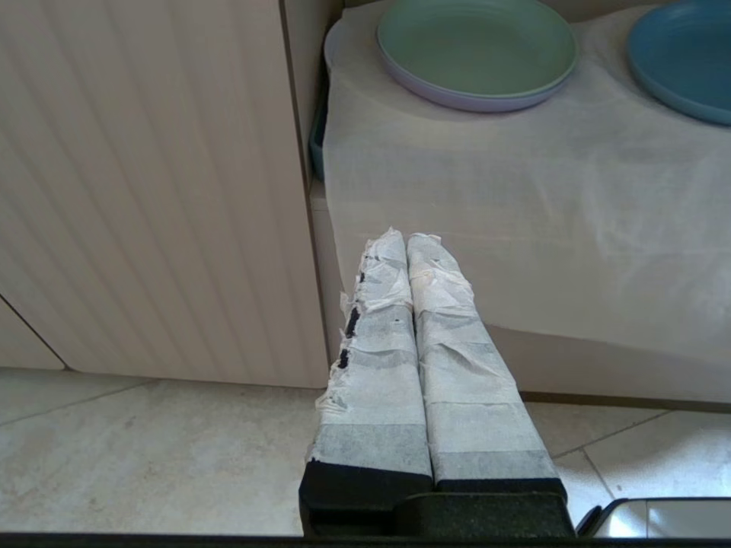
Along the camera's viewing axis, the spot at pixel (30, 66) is 0.37 metres out.
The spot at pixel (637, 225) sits 0.46 metres from the camera.
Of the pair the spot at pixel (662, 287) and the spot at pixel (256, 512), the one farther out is the spot at pixel (256, 512).
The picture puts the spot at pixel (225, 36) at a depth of 0.35 metres.
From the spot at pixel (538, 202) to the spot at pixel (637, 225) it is 0.10 metres.
